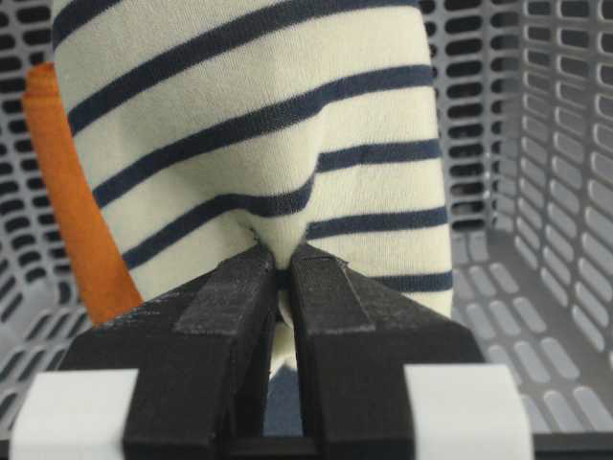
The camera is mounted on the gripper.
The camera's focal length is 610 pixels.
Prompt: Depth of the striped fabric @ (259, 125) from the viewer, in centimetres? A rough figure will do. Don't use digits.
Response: sixteen centimetres

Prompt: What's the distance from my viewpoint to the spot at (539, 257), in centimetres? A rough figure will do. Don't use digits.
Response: forty-one centimetres

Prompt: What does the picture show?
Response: A dark gripper is holding a cream fabric with dark stripes over a grey perforated basket, with something orange beside the fabric.

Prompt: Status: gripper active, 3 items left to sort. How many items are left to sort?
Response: There are 3 items left to sort.

